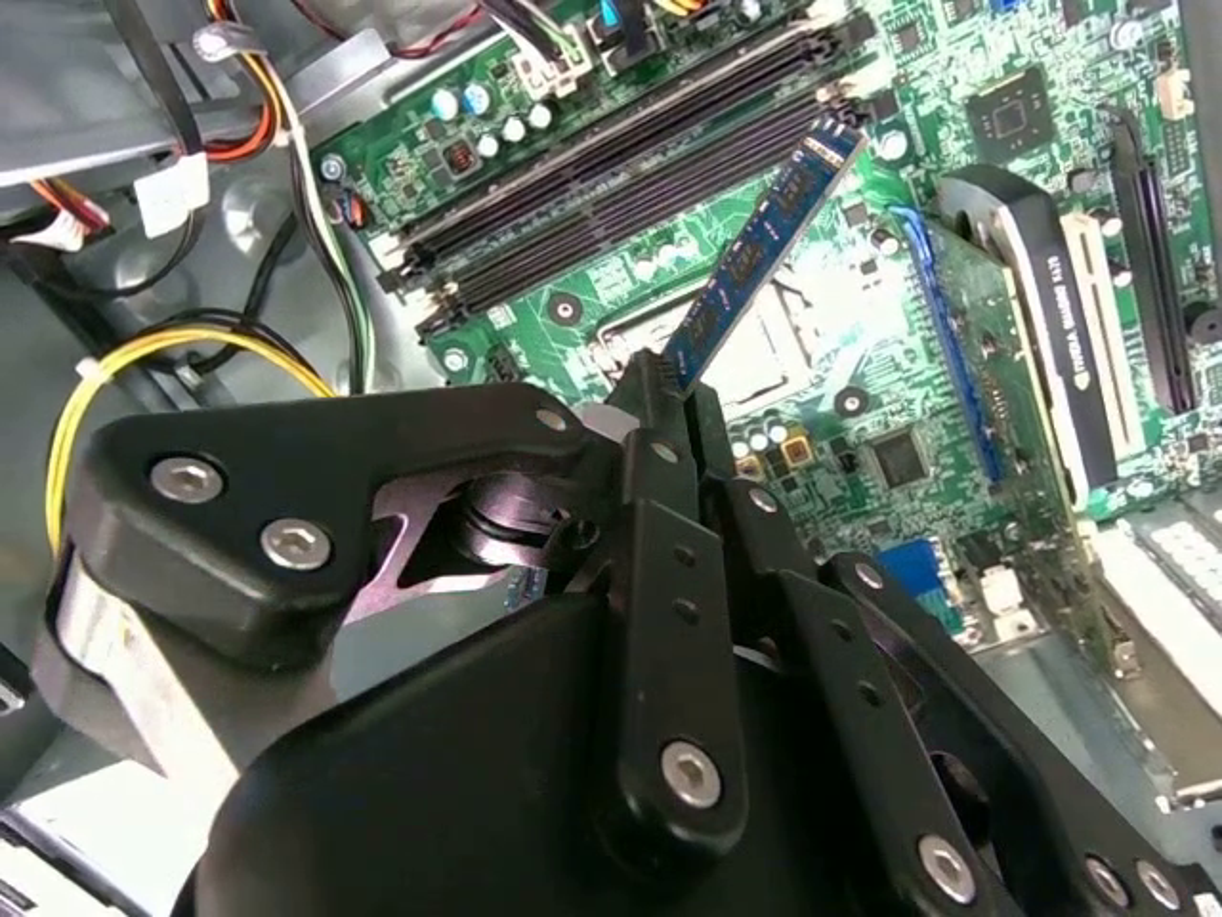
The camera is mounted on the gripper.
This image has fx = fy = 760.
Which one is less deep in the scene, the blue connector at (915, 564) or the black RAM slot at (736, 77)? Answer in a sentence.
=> The blue connector at (915, 564) and the black RAM slot at (736, 77) differ in depth, and the closer of them is the black RAM slot.
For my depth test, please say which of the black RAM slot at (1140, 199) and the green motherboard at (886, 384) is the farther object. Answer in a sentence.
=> Of the black RAM slot at (1140, 199) and the green motherboard at (886, 384), the more distant from the viewpoint is the green motherboard.
